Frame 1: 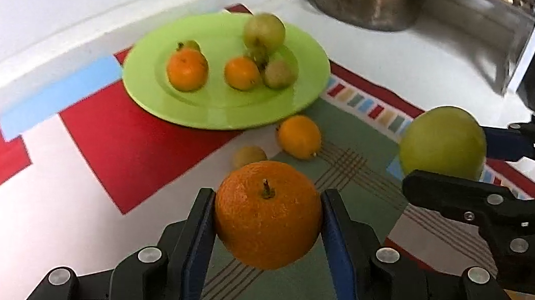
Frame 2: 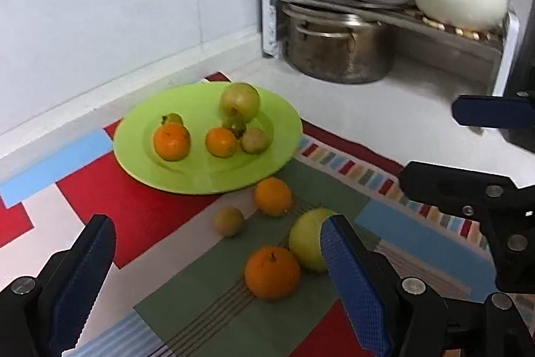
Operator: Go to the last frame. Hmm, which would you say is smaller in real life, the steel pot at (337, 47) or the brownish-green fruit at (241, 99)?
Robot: The brownish-green fruit
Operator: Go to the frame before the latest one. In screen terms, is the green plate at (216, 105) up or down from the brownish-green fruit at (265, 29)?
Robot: Down
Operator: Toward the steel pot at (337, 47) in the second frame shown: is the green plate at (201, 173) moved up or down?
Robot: Up
